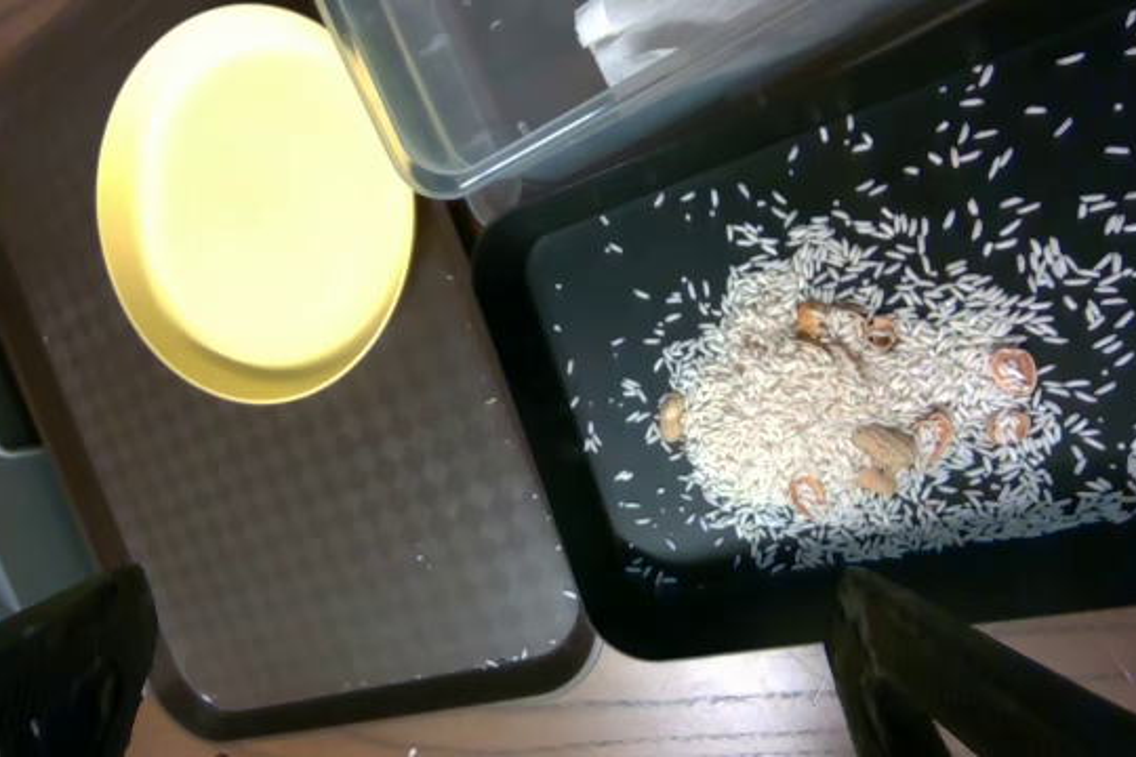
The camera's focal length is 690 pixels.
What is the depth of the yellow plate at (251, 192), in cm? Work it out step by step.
Physical size ≈ 18.3 cm
Edge pixels: (158, 41), (334, 378)
Size in the image = √((334 - 158)² + (378 - 41)²) = 380 px
Distance from the camera = focal length × physical size / size in the image = 690 × 18.3 / 380 = 33.2 cm
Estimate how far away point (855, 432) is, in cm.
26.0
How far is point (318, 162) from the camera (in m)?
0.323
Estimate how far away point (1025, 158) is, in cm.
22.8
